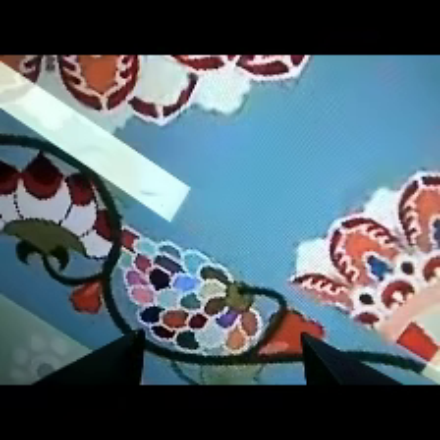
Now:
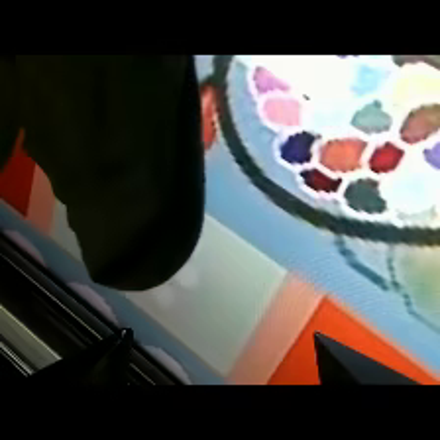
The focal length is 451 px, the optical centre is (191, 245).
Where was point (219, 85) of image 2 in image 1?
[105, 277]
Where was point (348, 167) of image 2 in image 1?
[178, 325]
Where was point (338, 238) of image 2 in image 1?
[173, 363]
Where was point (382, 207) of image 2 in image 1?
[196, 346]
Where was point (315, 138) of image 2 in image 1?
[160, 310]
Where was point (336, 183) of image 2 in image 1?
[172, 333]
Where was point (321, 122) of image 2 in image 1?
[162, 301]
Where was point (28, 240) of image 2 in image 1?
out of view
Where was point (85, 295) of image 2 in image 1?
out of view
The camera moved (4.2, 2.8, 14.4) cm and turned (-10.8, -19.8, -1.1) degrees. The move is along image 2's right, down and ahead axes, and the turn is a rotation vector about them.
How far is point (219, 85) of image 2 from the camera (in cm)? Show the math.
Match in image 1: (105, 277)
Lens distortion: small
With the camera's turn undone = (105, 277) rotated by (10.8, 19.8, 1.1) degrees = (263, 191)
Parallax in y = 191 - 85 = 106 px
Pixels from centre = 191 - 245 = -54 px
Depth = (focal length · move down - pixels from centre · move ahead) / parallax = (451 · 2.8 - (-54) · 14.4) / 106 = (1262.8 - (-777.6)) / 106 = 2040.4 / 106 = 19.2 cm
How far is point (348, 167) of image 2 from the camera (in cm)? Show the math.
Match in image 1: (178, 325)
Lens distortion: small
With the camera's turn undone = (178, 325) rotated by (10.8, 19.8, 1.1) degrees = (337, 241)
Parallax in y = 241 - 167 = 74 px
Pixels from centre = 241 - 245 = -4 px
Depth = (focal length · move down - pixels from centre · move ahead) / parallax = (451 · 2.8 - (-4) · 14.4) / 74 = (1262.8 - (-57.6)) / 74 = 1320.4 / 74 = 17.8 cm
